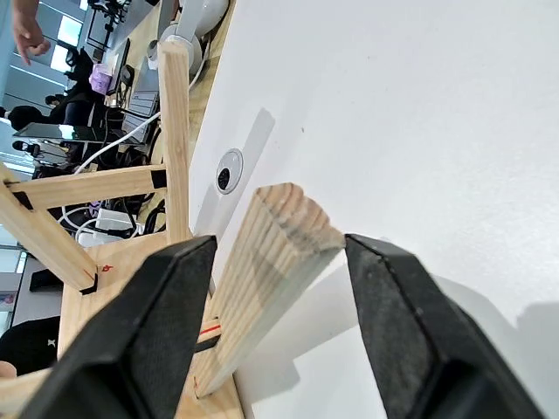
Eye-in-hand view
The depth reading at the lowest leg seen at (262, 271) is 114 millimeters.
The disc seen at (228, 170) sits 326 millimeters from the camera.
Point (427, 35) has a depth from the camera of 168 millimeters.
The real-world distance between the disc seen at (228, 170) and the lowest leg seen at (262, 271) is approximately 236 millimeters.
